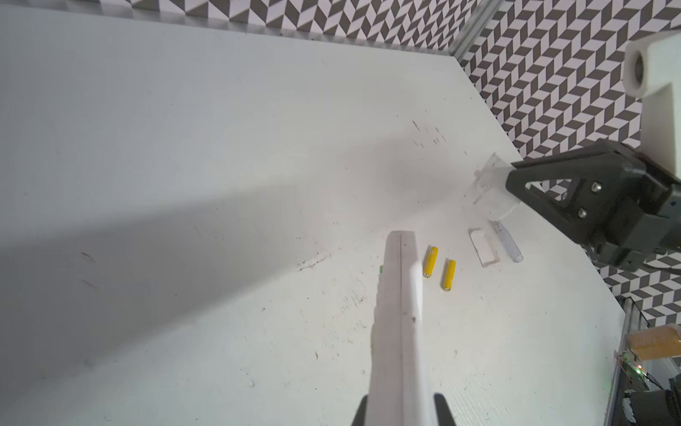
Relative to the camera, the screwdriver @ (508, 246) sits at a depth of 443 millimeters.
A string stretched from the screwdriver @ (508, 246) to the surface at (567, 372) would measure 199 millimeters.
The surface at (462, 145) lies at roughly 541 millimeters from the camera.
